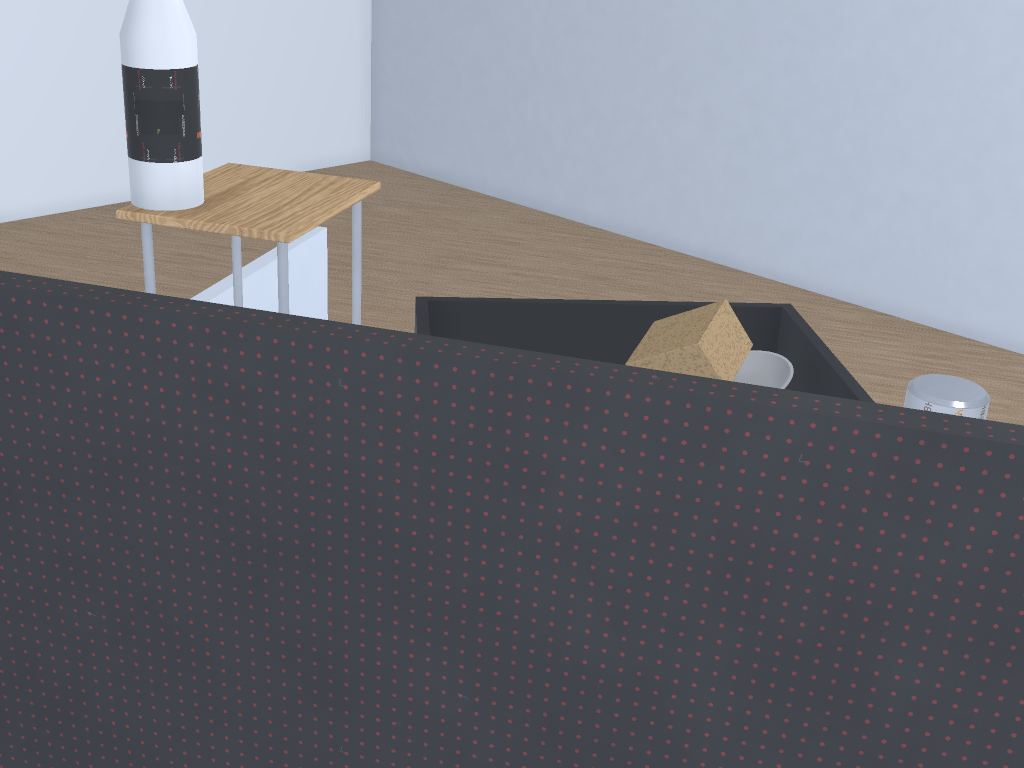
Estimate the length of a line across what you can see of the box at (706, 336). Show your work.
True size ~ 9.6 cm
Edge pixels: (650, 328), (751, 343)
Apparent size = sqrt((751 - 650)**2 + (343 - 328)**2) = 102 px
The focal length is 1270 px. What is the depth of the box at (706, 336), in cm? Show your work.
Distance from the camera = focal length * true size / apparent size = 1270 * 9.6 / 102 = 119.5 cm
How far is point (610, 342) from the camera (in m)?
1.34
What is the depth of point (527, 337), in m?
1.33
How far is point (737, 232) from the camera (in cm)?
412.0
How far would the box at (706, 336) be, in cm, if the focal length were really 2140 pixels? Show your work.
Distance from the camera = focal length * true size / apparent size = 2140 * 9.6 / 102 = 201.4 cm
